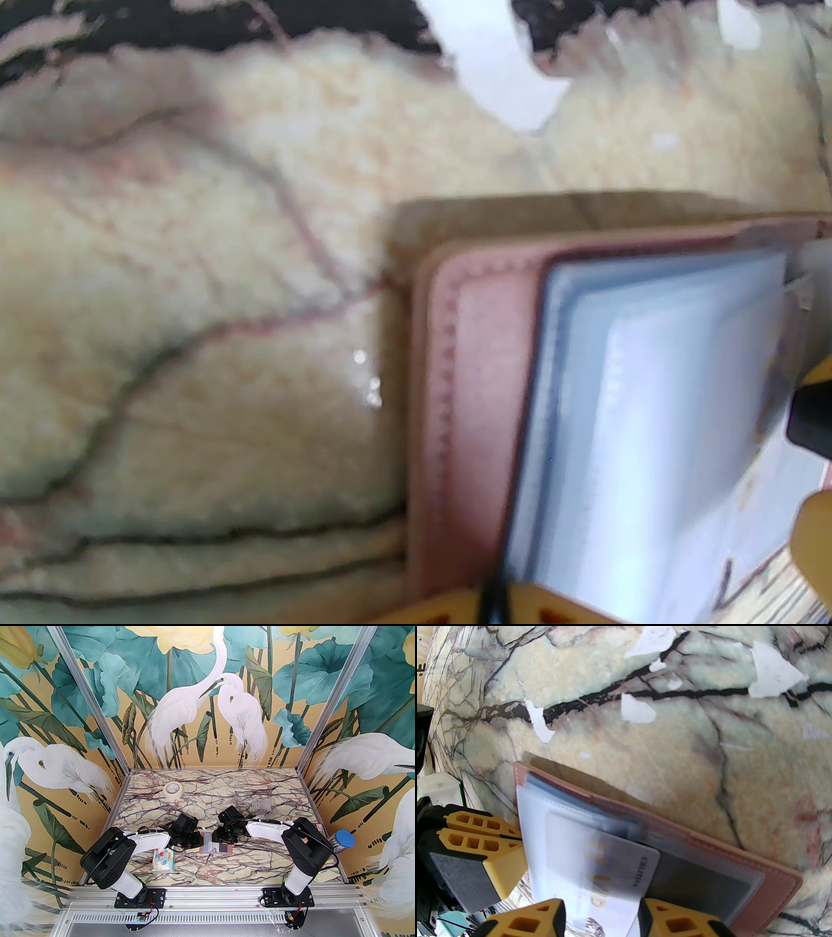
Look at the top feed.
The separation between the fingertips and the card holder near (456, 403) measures 1.5in.
